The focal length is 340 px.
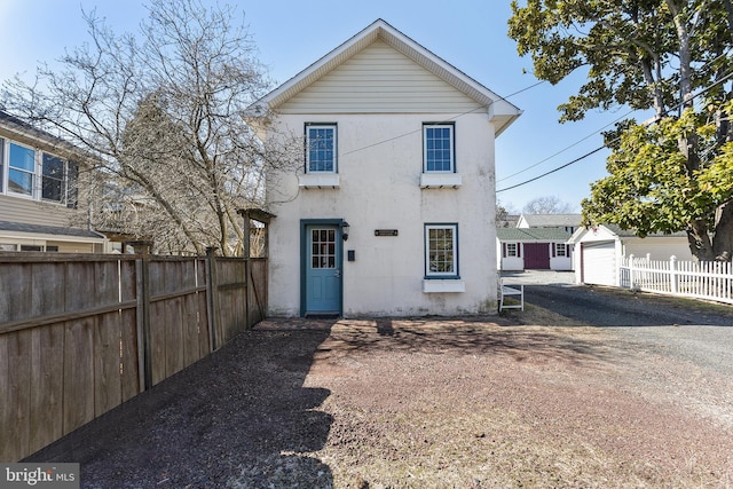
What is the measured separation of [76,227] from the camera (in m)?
11.2

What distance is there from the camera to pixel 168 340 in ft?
14.4

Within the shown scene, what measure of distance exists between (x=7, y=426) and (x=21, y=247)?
34.9 feet

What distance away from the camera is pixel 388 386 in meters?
4.27

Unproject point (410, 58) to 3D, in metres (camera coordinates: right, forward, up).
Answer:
(1.13, 8.80, 4.74)

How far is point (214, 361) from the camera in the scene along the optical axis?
17.1 ft

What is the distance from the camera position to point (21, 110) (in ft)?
17.5

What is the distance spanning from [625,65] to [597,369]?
572 inches

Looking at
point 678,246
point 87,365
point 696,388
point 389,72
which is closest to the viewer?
point 87,365

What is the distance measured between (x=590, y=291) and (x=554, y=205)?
197 ft

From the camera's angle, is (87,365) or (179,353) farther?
(179,353)

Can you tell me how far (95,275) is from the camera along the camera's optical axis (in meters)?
3.31

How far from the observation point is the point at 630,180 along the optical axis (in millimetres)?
11273

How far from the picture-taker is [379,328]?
24.6 feet

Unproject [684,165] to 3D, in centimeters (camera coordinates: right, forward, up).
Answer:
(1008, 1091, 251)

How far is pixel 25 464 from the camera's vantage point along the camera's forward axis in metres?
2.49

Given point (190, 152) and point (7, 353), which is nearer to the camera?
point (7, 353)

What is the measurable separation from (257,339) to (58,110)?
5002 millimetres

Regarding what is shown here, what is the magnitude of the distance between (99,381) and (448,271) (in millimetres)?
7098

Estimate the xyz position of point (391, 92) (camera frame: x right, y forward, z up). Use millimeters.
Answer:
(631, 8812, 3901)

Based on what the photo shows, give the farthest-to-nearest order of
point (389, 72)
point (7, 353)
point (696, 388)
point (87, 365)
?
point (389, 72) > point (696, 388) > point (87, 365) > point (7, 353)

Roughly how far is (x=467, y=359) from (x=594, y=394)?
1.74 metres

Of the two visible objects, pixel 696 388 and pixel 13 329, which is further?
pixel 696 388
